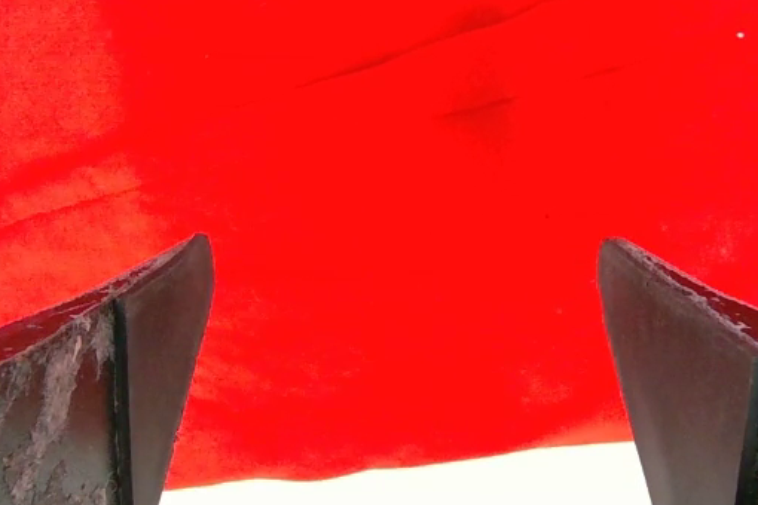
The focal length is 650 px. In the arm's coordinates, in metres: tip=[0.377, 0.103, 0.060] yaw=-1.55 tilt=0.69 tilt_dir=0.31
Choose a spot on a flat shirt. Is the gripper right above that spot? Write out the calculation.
Flat shirt: pixel (460, 70)
Where the gripper would land: (438, 203)
Offset right in the picture ≈ 0.006 m
Offset up in the picture ≈ 0.039 m
Picture right, in the arm's axes = (cos(yaw), sin(yaw)) = (cos(-1.55), sin(-1.55)) = (0.021, -1.000)
Picture up, in the arm's axes = (-sin(yaw), cos(yaw)) = (1.000, 0.021)
Move = offset right · picture right + offset up · picture up = 0.006 · (0.021, -1.000) + 0.039 · (1.000, 0.021) = (0.039, -0.005) m
New position = tip + move = (0.377, 0.103) + (0.039, -0.005) = (0.416, 0.098) m
Length of the move = √(0.039² + (-0.005)²) = 0.039 m
Lined up (within 0.02 m)? 0.039 ≥ 0.02, so no
